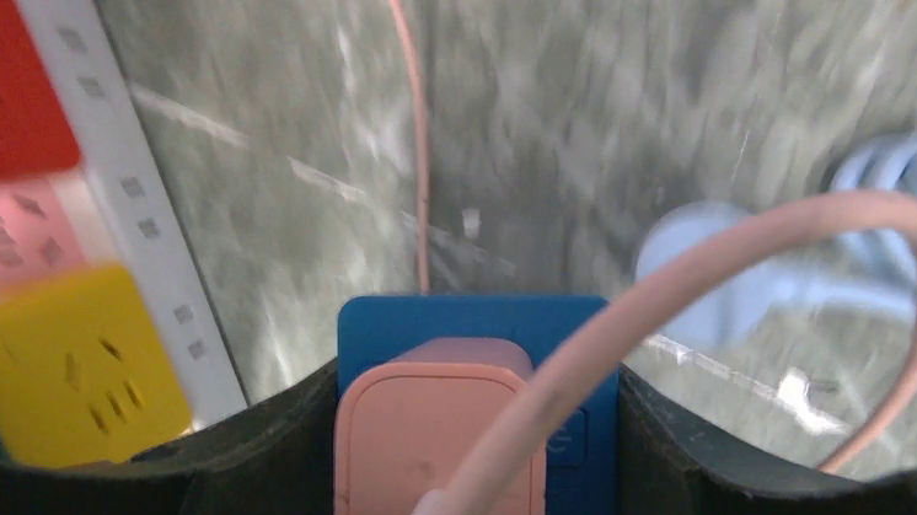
Moving sideways at a steady speed, the multicoloured power strip at (x=76, y=369) would exit the picture slowest by heading which way, left or right? Format: JSON
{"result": "right"}

Is the sign of range_to(the multicoloured power strip at (x=76, y=369)) minus range_to(the pink plug at (x=439, y=479)) positive or negative? Format: JSON
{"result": "positive"}

Suppose you tipped the photo onto its side so its top edge faced right. Which of the multicoloured power strip at (x=76, y=369) or the pink plug at (x=439, y=479) would sit nearer the left edge? Format: JSON
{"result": "the pink plug"}

Suppose the multicoloured power strip at (x=76, y=369) is moved to where the blue socket block at (x=593, y=479) now sits. Which way does it go in the image, right or left? Format: JSON
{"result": "right"}

